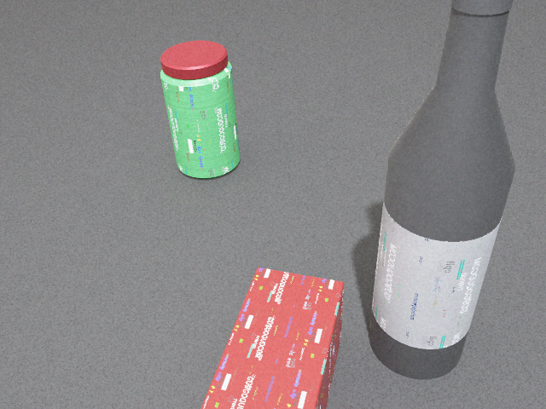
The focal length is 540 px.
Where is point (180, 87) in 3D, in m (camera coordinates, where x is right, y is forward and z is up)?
(-0.099, 0.579, 0.126)

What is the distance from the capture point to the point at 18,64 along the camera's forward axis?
95.7 cm

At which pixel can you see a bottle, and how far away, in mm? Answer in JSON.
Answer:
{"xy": [444, 202], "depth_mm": 327}

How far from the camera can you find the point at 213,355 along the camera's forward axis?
18.23 inches

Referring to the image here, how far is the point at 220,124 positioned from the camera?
61.6cm

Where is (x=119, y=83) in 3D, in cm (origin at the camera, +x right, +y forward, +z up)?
(-25.1, 87.6, 19.6)

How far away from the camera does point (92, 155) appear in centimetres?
71.4

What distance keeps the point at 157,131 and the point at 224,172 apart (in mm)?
155

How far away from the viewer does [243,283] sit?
526mm

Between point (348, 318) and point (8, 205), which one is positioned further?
point (8, 205)

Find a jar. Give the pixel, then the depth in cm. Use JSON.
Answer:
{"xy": [200, 108], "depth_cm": 59.4}

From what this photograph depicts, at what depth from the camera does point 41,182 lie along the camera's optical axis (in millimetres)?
671

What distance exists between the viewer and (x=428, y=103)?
1.059ft

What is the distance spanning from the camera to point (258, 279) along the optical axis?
16.93 inches

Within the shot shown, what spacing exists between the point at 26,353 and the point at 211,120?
0.302m

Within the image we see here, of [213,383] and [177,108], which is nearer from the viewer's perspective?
[213,383]

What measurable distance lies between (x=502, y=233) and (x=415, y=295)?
231 mm

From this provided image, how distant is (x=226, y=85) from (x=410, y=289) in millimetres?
324
